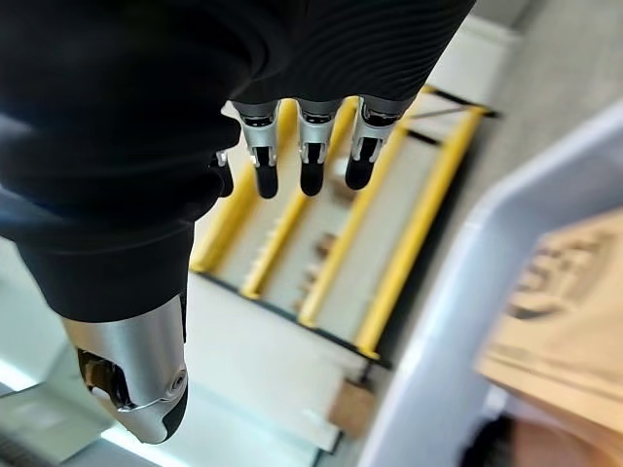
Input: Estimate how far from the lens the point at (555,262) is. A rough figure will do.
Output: around 9 in
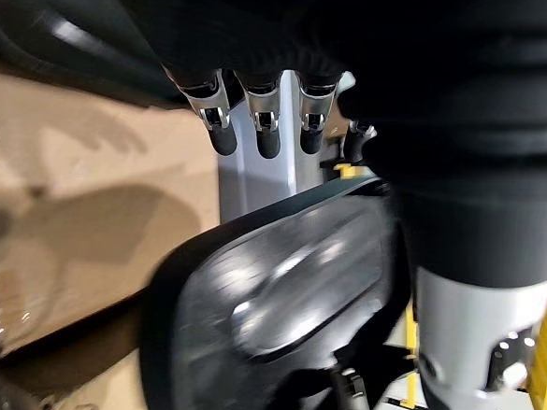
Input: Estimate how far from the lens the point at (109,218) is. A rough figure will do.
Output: around 13 in
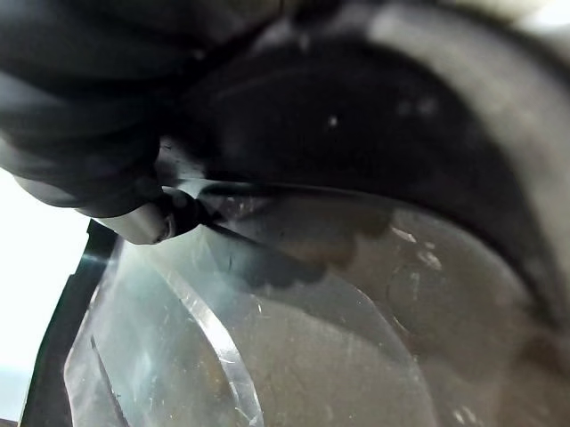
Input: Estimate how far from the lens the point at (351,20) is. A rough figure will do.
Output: around 3 in
